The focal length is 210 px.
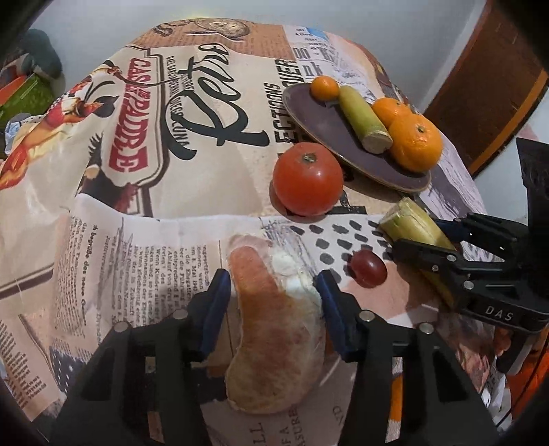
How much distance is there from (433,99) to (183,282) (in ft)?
7.845

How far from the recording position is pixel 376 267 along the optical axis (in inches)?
4.81

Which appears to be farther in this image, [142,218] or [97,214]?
[142,218]

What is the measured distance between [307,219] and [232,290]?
7.1 cm

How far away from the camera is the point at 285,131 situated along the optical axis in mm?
191

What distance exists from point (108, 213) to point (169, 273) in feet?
0.197

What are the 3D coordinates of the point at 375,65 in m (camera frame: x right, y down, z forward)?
(0.262, -0.409, 0.392)

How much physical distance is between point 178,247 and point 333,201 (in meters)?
0.103

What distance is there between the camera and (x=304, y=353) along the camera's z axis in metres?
0.092

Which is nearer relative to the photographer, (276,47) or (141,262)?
(141,262)

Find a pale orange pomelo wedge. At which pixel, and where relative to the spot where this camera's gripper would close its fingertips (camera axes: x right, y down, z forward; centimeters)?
(274, 336), offset (0.0, 2.2, -3.7)

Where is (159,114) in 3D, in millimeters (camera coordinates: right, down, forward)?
(-120, -111, 173)

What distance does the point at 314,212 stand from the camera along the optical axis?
0.443 ft

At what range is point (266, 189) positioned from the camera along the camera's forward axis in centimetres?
15.3

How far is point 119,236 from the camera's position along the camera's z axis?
109 millimetres

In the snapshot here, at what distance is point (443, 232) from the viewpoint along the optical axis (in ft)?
0.453

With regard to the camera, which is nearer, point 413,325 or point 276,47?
point 413,325

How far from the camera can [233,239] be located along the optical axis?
5.10 inches

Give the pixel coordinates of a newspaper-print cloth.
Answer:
[171,154]
